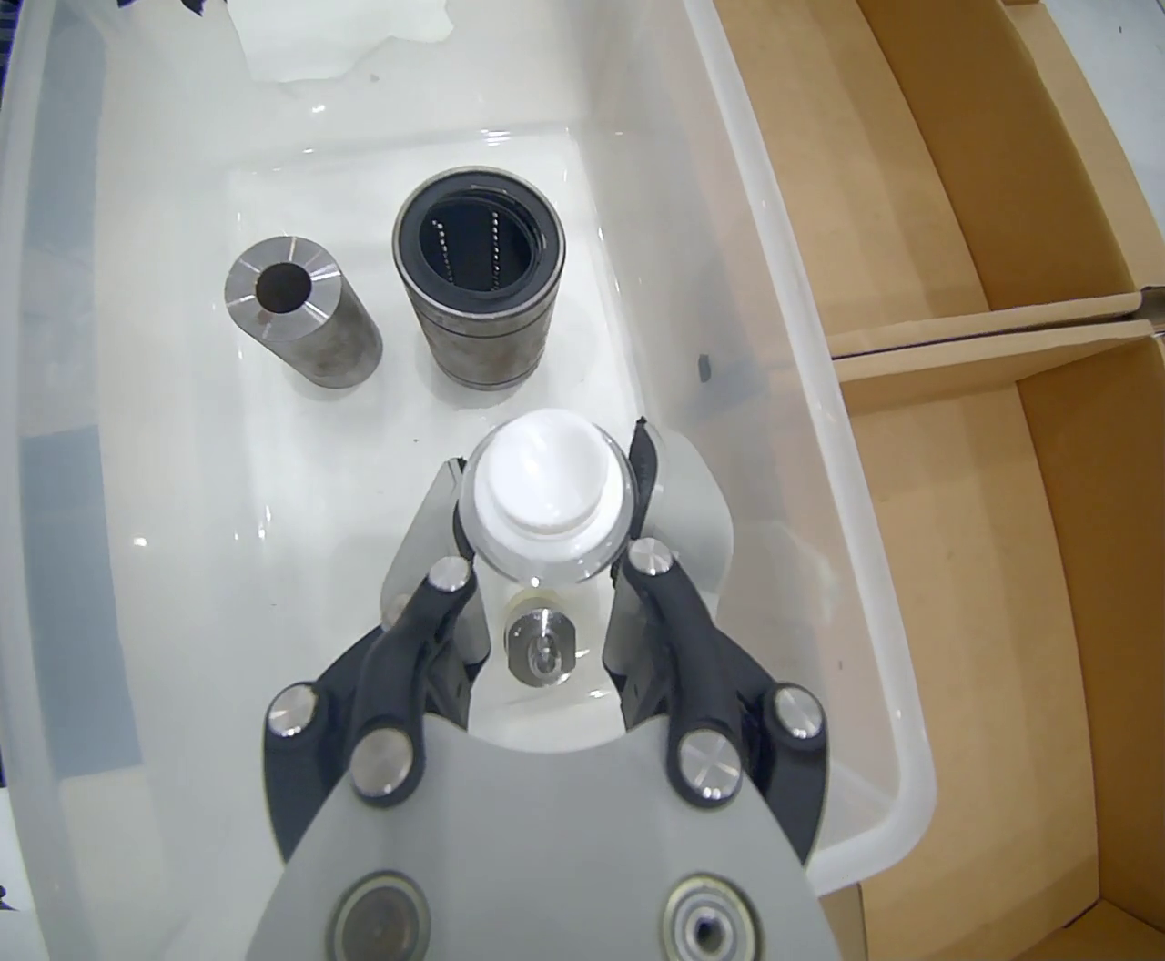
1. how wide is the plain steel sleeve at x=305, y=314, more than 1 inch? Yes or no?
Yes
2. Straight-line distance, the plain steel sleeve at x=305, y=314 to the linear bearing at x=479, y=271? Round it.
0.06 metres
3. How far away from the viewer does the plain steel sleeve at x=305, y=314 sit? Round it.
0.14 metres
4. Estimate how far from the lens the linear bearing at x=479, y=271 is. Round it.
0.17 metres
